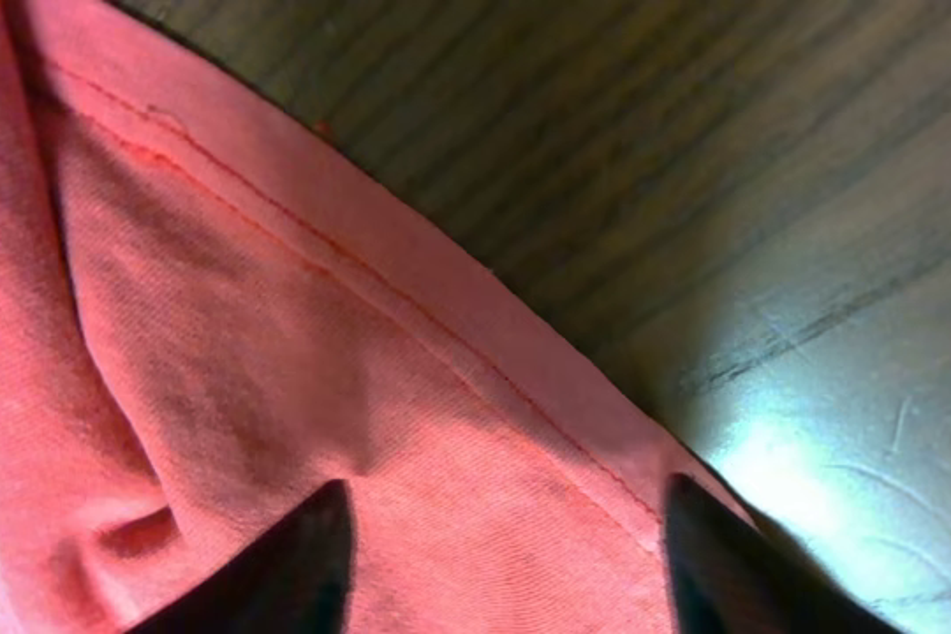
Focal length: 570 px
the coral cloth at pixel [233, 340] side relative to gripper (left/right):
left
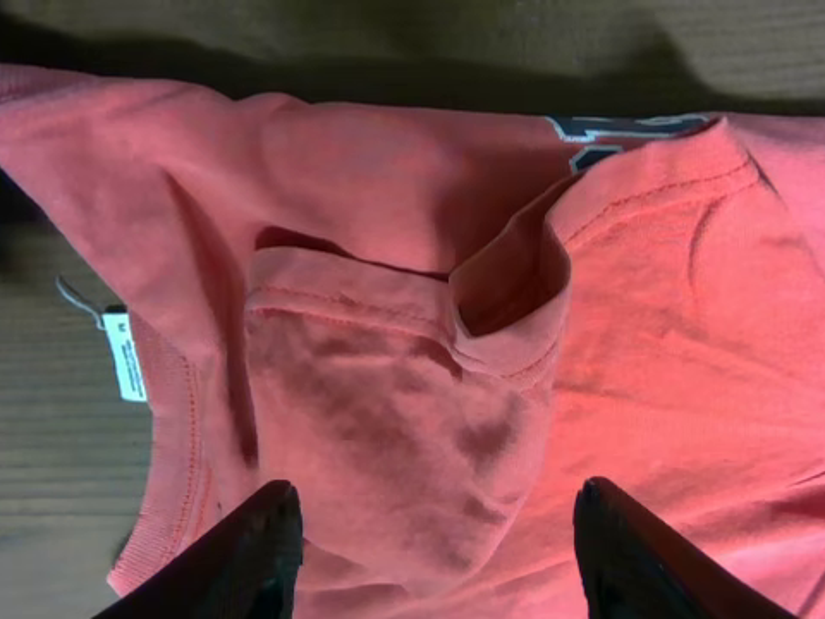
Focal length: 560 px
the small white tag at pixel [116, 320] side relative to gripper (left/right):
left
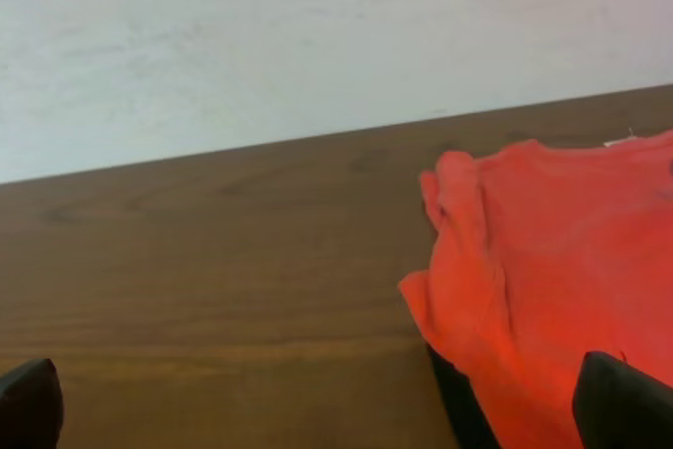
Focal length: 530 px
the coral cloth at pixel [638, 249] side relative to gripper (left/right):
right
